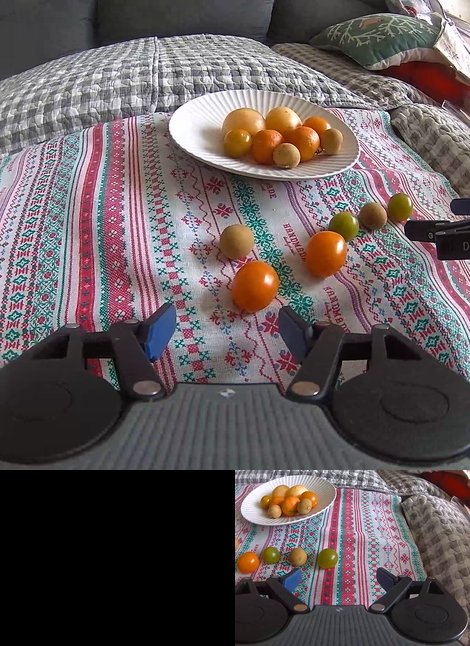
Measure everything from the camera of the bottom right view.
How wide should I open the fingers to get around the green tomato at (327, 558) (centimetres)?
I'd put it at 3 centimetres.
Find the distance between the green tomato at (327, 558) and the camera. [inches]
Approximately 7 inches.
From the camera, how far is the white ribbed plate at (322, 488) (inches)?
Around 12 inches.
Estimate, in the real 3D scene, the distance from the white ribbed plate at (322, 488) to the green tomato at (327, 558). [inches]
About 7 inches apart.
